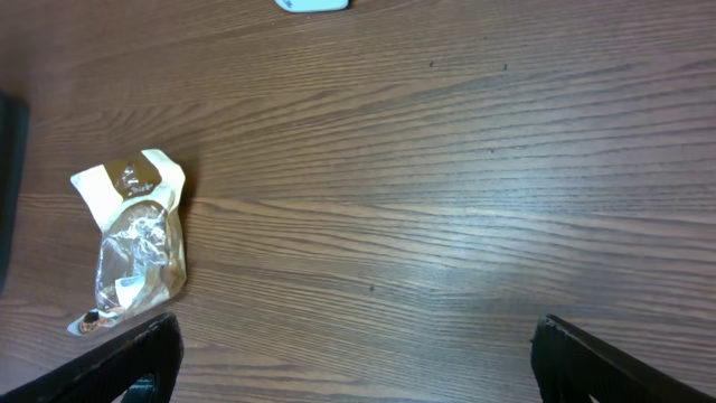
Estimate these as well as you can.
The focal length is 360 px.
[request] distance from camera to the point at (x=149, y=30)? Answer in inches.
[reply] 20.1 inches
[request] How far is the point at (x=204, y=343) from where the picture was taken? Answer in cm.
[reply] 40.5 centimeters
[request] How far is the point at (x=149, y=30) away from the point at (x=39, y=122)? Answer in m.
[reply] 0.259 meters
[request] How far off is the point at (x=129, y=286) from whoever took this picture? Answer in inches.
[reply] 15.1 inches
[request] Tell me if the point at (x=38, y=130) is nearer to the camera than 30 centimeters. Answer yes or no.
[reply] no
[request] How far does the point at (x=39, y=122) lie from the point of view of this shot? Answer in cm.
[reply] 58.3 centimeters
